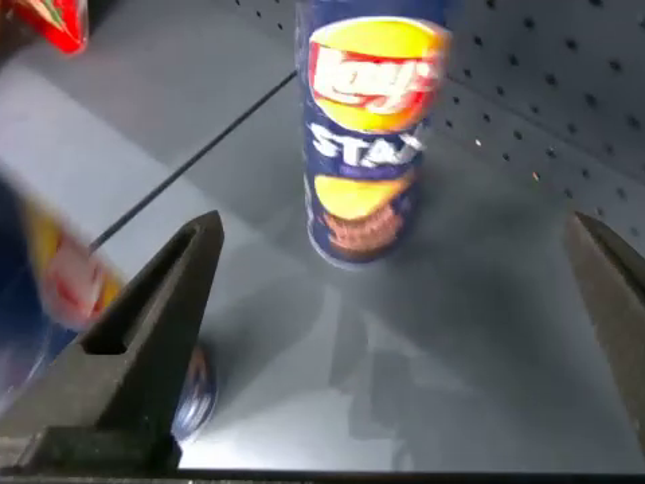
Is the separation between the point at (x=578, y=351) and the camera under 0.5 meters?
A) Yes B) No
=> A)
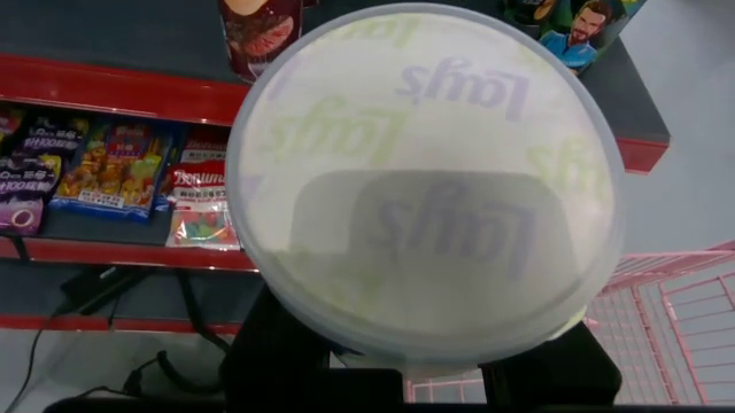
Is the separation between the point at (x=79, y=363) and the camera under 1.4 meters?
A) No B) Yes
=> B)
